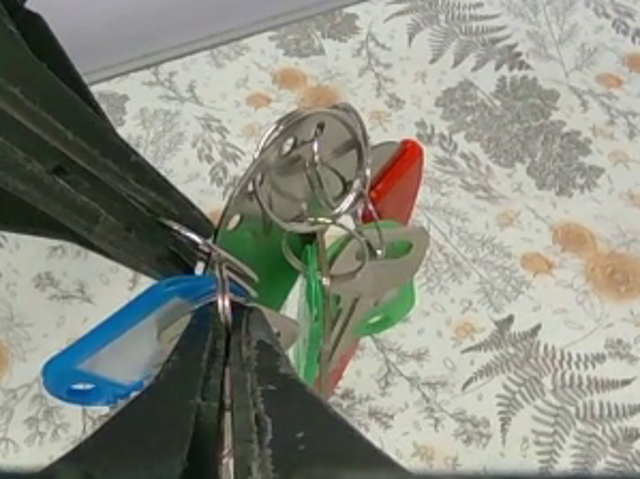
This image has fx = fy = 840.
[request] What's the distance to the surface at (534, 135) from the camera position?
(1) 0.266 metres (2) 0.433 metres (3) 0.704 metres
[reply] 3
[request] Compute the norm of the vector from the surface at (341, 246) to the surface at (523, 131).
(1) 0.572 metres (2) 0.327 metres
[reply] 1
[request] Range to the surface at (105, 253)?
(1) 0.251 metres (2) 0.153 metres (3) 0.413 metres (4) 0.093 metres
[reply] 2
[request] need distance the surface at (534, 135) to the surface at (266, 236)
(1) 2.078 metres (2) 0.582 metres (3) 0.308 metres (4) 1.099 metres
[reply] 2
